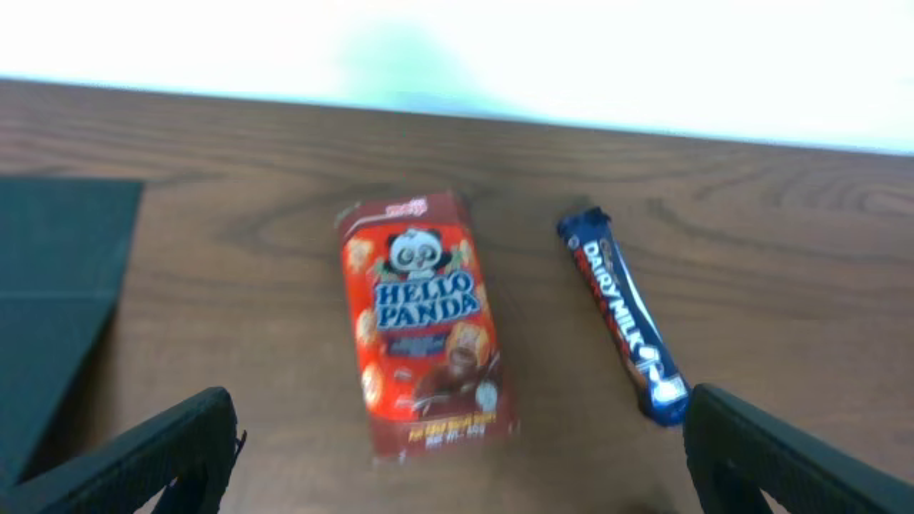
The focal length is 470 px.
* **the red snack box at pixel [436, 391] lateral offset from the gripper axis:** 0.009 m left.
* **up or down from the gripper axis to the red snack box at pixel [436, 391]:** Down.
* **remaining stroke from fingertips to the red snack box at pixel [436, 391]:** 0.114 m.
